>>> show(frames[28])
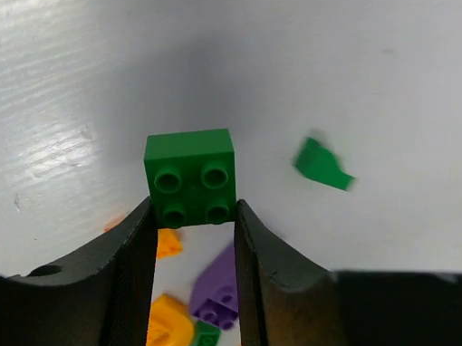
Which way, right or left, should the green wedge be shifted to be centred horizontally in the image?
left
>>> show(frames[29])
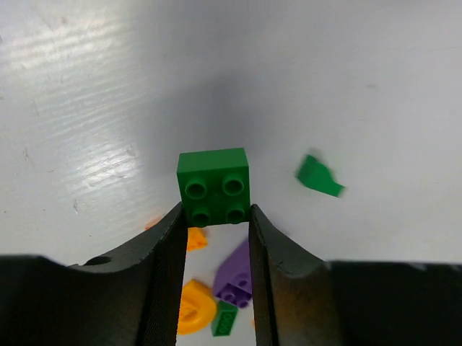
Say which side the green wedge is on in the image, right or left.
right
